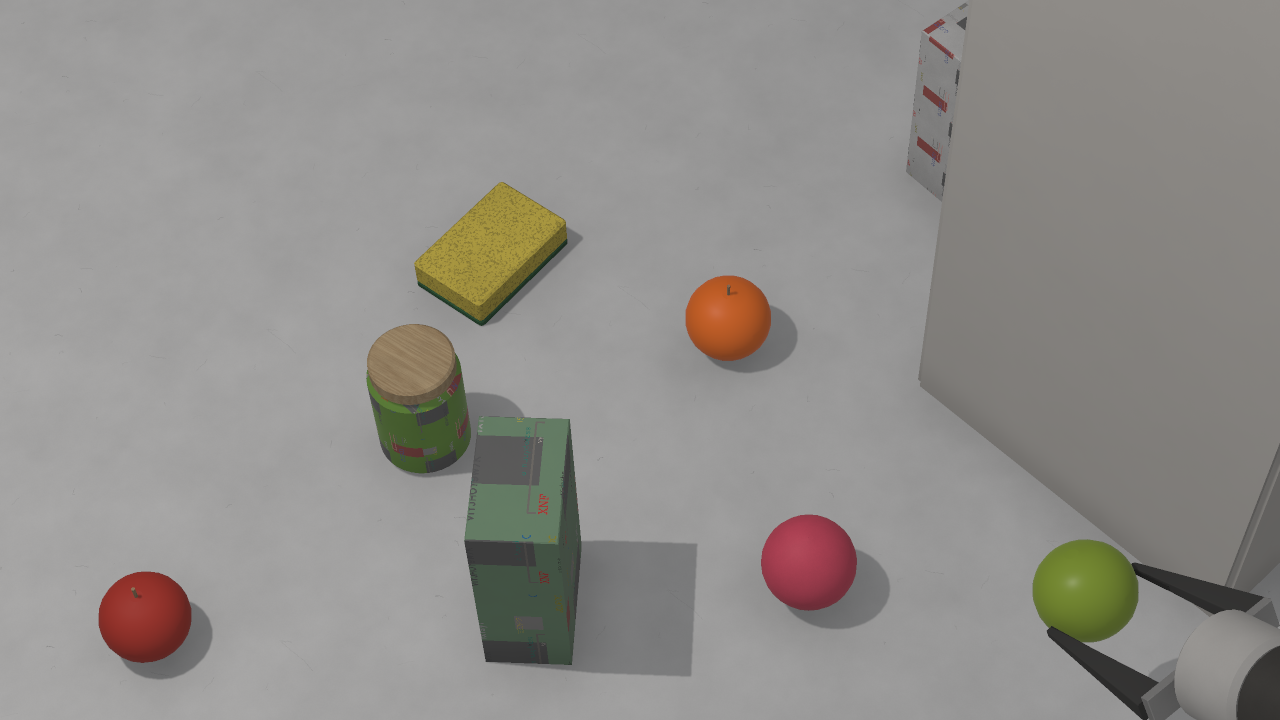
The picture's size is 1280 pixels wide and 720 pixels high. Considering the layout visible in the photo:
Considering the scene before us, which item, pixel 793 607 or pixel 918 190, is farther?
pixel 918 190

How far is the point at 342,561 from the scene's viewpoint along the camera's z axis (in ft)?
5.148

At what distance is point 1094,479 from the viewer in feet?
5.029

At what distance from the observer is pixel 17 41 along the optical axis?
6.161 feet

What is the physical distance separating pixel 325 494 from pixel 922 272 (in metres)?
0.493

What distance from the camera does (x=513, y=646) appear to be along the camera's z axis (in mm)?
1498

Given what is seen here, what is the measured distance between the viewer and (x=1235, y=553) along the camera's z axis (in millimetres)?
1452

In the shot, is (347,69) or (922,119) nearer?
(922,119)

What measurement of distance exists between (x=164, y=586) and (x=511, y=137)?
50.4 cm

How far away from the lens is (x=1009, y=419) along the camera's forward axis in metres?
1.573

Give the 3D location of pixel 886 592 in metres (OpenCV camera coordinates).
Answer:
(0.174, 0.164, 1.543)

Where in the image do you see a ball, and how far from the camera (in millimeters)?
[809, 562], 1487 millimeters

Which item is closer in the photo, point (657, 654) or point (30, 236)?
point (657, 654)

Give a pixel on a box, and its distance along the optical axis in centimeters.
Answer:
(524, 539), 138.3 centimeters

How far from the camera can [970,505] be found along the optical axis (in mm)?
1583

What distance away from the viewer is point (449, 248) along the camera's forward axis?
5.566ft

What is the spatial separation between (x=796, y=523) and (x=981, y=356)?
0.601 feet

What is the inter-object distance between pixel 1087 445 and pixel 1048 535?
0.087 metres

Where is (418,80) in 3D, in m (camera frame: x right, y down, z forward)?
(-0.187, -0.236, 1.839)
